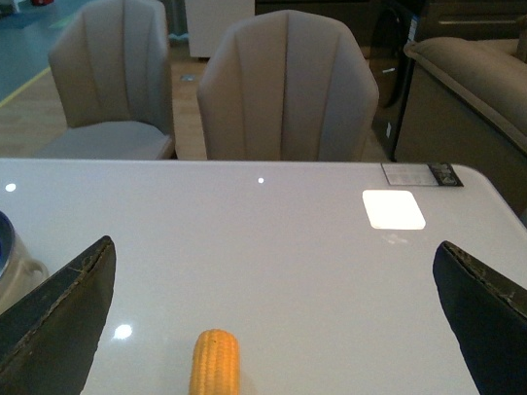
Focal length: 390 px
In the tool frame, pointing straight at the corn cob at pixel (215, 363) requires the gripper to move down.
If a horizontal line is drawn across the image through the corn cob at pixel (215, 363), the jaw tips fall above it.
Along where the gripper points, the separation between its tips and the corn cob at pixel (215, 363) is 15 cm.
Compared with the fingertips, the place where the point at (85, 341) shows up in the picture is lower.
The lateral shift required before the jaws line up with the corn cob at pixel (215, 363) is 3 cm left.
